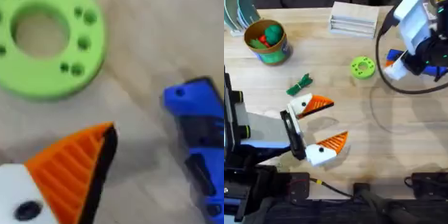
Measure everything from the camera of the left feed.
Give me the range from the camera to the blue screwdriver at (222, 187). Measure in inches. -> 9.5
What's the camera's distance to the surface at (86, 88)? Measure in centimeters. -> 27.7
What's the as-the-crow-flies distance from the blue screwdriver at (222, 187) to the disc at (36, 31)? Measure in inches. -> 6.8
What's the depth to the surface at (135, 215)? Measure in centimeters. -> 27.8
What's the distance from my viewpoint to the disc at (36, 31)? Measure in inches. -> 10.5
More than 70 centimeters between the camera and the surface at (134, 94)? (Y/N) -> N.
